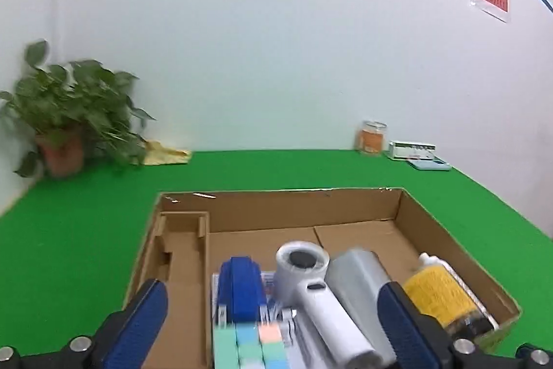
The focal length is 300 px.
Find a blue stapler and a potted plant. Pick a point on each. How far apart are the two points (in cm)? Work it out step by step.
Blue stapler: at (243, 291), depth ≈ 28.5 cm
Potted plant: at (70, 120), depth ≈ 57.7 cm
Difference in the image plane ≈ 52.3 cm
Depth difference = 57.7 - 28.5 = 29.2 cm
Straight-line distance = √(difference in the image plane² + depth difference²) = √(52.3² + 29.2²) = 59.9 cm
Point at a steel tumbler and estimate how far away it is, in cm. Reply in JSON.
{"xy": [359, 291], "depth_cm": 27.2}
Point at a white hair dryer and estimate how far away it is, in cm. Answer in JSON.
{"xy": [318, 305], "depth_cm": 26.6}
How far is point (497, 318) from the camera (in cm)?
25.4
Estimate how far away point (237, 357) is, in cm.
19.0
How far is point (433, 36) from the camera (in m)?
0.796
